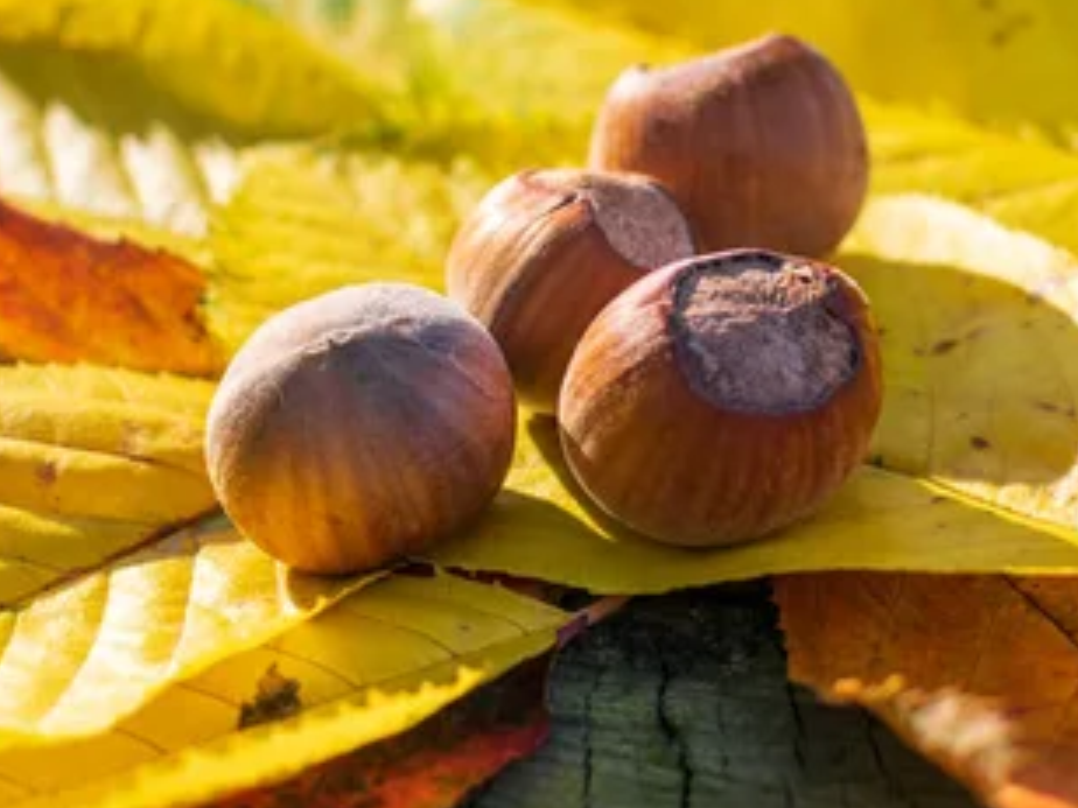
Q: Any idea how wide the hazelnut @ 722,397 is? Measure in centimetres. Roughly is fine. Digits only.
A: 2
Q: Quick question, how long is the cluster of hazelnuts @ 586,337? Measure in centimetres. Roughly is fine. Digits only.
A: 4
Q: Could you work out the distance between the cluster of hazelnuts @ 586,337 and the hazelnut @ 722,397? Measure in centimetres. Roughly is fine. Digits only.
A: 1
